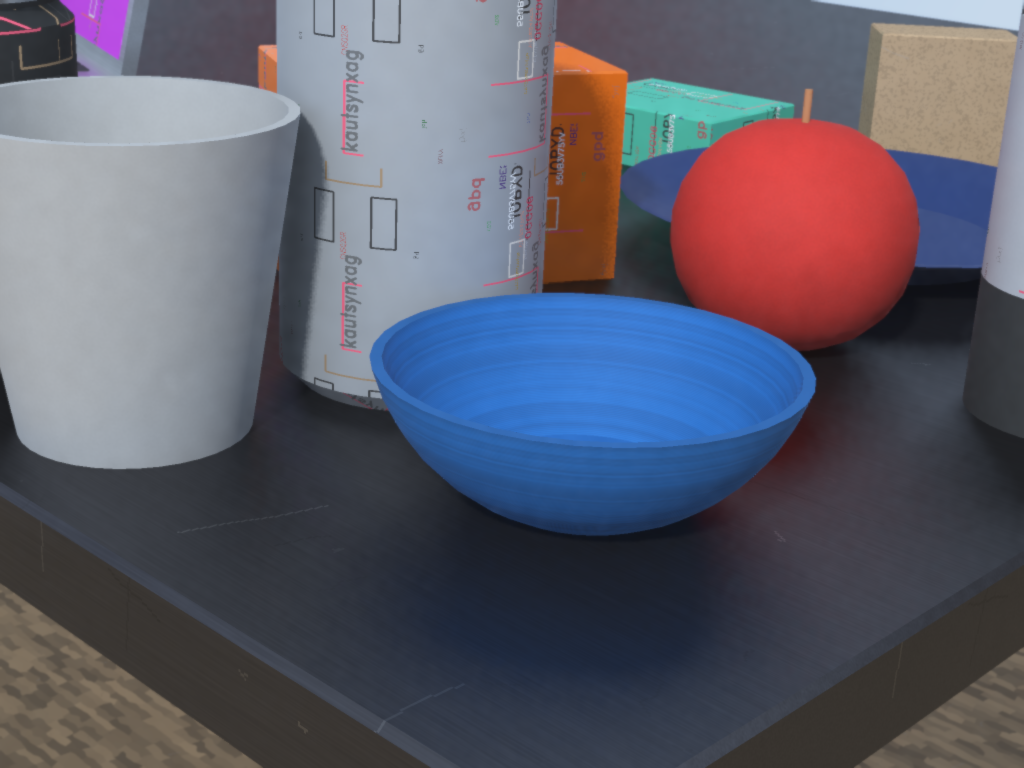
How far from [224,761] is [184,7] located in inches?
27.14

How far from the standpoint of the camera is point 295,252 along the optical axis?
44.7 cm

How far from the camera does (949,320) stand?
1.818ft

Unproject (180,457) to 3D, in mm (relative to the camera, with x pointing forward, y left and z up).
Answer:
(412, 86, -19)

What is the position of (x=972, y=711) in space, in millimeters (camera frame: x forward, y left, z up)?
(1603, -464, -330)

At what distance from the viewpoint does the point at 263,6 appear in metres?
1.210

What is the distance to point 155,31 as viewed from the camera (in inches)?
42.32

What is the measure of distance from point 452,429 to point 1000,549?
0.139m

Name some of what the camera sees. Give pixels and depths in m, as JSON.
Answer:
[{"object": "bowl", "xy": [590, 396], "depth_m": 0.438}]

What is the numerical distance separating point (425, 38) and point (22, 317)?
0.406 feet

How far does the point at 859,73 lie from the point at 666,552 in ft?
2.390

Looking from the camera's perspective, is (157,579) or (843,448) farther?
(843,448)

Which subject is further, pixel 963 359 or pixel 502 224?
pixel 963 359

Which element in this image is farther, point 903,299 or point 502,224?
point 903,299

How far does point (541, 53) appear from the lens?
1.418 ft

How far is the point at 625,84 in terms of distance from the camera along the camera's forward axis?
0.556 m

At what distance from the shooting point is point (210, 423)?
41.4cm

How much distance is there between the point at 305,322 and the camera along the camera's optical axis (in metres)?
0.450
